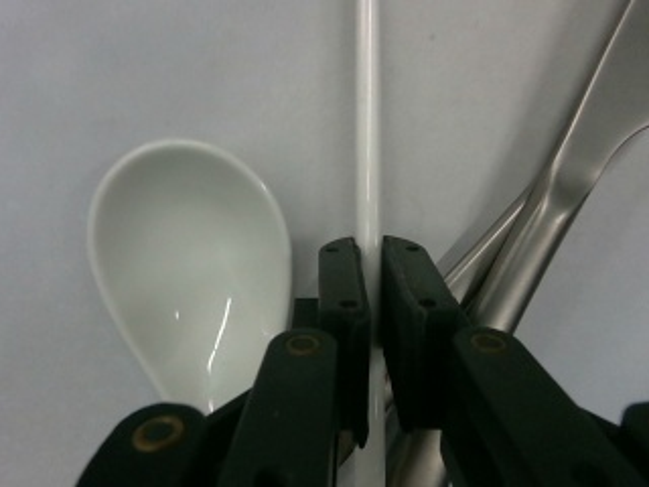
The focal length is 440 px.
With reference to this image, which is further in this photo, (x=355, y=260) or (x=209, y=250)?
(x=209, y=250)

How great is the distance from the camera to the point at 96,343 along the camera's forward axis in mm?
112

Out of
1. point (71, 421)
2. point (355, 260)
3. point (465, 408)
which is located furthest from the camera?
point (71, 421)

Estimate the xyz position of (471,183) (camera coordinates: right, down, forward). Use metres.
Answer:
(0.039, -0.016, 0.117)

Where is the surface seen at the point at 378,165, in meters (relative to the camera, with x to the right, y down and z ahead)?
(0.014, -0.021, 0.116)

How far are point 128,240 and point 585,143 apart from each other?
115mm

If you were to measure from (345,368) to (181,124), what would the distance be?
76mm

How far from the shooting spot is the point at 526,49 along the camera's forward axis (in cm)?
11.8

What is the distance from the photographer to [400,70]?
0.116 metres

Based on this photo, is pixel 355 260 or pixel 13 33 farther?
pixel 13 33

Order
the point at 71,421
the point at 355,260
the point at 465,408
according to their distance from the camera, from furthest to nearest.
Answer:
1. the point at 71,421
2. the point at 355,260
3. the point at 465,408

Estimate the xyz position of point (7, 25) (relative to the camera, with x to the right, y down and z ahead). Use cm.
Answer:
(-8.0, -5.5, 11.1)

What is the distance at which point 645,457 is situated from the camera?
0.050 metres

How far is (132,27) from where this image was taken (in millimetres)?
113

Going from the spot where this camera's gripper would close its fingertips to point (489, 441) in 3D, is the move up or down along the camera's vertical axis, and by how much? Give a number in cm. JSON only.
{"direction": "down", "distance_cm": 1.8}

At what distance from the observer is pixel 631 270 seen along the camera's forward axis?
0.390 feet

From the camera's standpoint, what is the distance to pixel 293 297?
0.369 ft

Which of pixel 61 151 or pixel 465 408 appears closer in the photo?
pixel 465 408

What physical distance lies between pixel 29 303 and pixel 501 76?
136 mm

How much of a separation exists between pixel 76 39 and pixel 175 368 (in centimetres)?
8.7

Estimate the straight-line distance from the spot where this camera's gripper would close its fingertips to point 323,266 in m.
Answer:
0.028

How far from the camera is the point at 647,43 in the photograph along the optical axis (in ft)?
0.338

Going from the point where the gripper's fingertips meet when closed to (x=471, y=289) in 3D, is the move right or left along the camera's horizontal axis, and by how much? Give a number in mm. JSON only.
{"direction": "right", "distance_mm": 26}

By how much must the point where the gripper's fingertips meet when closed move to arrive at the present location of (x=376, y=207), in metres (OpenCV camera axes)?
(0.001, -0.017, -0.002)

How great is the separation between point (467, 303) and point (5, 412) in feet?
0.393

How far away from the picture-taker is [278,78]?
115mm
